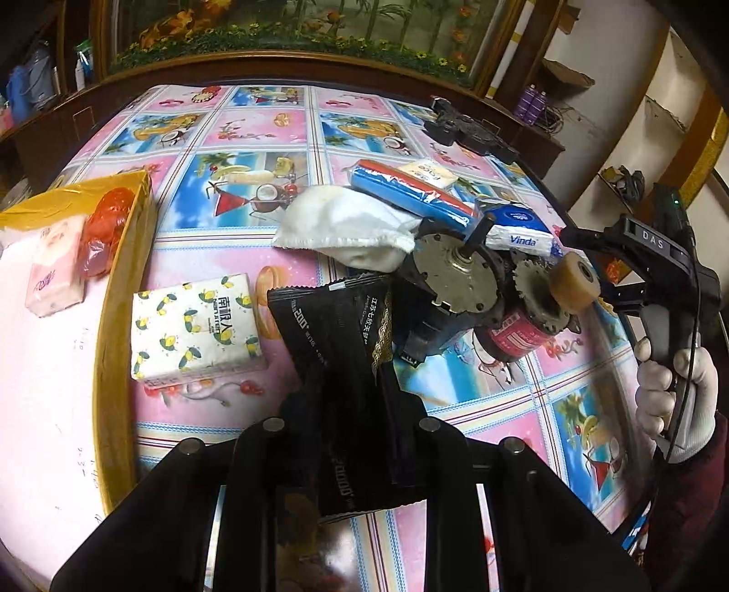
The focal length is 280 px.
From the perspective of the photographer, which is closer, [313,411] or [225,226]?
[313,411]

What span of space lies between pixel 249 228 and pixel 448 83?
134.0 centimetres

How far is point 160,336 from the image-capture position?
118mm

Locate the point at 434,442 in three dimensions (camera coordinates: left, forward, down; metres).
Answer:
(-0.024, 0.072, 0.042)

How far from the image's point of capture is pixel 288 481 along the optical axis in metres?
0.066

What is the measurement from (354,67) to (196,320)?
1.221 metres

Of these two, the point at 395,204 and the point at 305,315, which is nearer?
the point at 305,315

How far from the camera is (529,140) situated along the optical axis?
3.499ft

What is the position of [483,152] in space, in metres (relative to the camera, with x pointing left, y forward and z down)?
(-0.227, 0.394, -0.250)

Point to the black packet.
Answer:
(337, 328)

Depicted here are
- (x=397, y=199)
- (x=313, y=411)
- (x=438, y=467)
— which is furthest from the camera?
(x=397, y=199)

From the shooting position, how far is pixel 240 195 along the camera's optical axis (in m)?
0.220

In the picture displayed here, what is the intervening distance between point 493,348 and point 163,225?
0.271 metres

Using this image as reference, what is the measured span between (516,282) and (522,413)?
9.6 cm

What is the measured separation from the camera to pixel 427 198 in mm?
163

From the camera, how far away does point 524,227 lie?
0.532 ft

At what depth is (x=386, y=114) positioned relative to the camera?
0.405 metres

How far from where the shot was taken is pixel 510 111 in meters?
1.064
